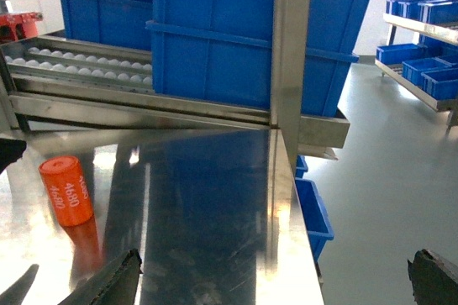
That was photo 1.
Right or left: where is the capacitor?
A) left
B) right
A
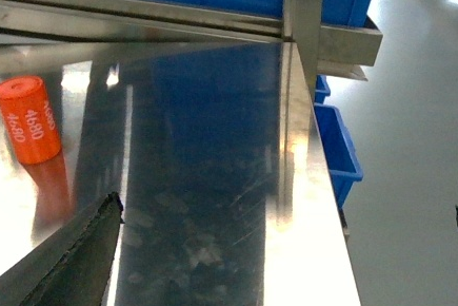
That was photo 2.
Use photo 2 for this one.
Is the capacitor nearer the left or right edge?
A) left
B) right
A
